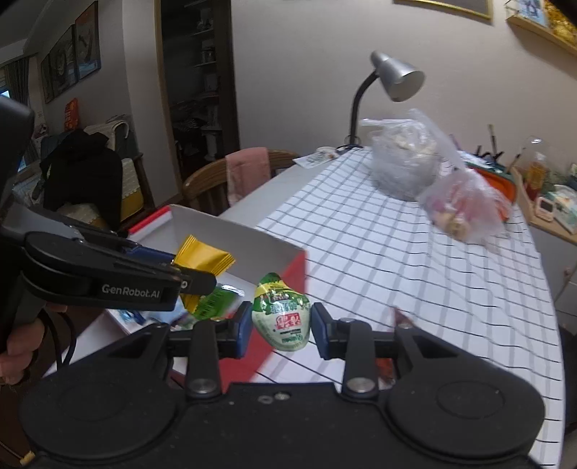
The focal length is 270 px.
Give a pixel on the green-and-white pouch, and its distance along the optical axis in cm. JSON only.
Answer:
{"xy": [283, 317], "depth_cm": 13.4}

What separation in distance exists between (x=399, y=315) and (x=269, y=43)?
1181mm

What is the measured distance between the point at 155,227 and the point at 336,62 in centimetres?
92.9

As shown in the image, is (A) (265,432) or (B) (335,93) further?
(B) (335,93)

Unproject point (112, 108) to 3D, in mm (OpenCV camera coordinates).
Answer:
(-1397, -1122, 1647)

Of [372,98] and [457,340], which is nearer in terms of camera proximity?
[457,340]

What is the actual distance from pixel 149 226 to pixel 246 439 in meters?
0.447

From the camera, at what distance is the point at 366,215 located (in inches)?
23.95

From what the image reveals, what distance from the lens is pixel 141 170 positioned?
1.759 metres

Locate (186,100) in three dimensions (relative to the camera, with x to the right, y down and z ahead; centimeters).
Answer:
(-134.3, -199.6, 314.3)

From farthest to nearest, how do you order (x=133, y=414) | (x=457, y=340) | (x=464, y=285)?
(x=464, y=285), (x=457, y=340), (x=133, y=414)

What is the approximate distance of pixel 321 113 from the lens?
1.029 meters

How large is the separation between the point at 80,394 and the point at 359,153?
3.142 ft

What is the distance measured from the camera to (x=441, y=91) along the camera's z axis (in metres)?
0.740

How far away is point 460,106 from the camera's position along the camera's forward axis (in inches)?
28.72

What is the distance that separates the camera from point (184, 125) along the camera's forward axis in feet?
10.361

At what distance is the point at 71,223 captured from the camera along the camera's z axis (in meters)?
0.153

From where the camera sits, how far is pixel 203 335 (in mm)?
85
